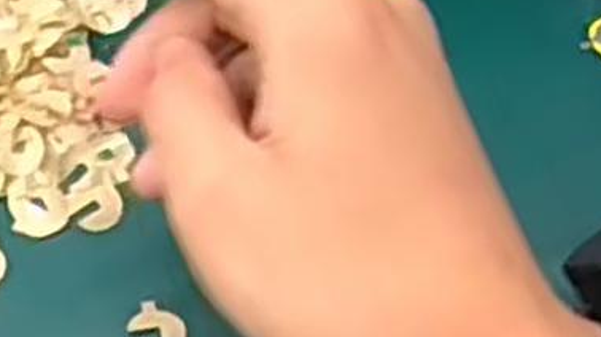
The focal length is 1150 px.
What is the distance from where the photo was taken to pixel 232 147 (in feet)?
0.849

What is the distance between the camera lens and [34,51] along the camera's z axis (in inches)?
16.49

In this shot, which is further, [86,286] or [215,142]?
[86,286]

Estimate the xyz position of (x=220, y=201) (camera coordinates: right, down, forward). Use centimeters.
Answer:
(-1.7, 0.7, 25.1)

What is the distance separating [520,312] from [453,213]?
26 millimetres

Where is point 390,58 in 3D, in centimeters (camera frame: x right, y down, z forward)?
(2.0, -2.4, 25.2)

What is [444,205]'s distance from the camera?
0.812ft

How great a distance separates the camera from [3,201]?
0.394 meters

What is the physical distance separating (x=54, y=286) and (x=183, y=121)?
0.129 metres

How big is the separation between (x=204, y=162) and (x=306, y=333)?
4.5cm

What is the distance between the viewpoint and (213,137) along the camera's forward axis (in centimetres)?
26.4

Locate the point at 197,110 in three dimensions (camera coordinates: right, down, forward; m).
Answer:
(-0.024, -0.014, 0.273)

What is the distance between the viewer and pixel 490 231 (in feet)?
0.832

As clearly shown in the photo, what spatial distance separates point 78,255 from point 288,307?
156 mm

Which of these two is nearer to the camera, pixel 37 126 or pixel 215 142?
pixel 215 142

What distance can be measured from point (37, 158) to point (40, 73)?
0.112 feet

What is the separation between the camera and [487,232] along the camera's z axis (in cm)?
25.2

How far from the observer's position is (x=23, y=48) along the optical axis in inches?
16.50

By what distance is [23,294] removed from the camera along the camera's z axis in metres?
0.379

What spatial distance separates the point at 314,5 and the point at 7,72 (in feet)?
0.642
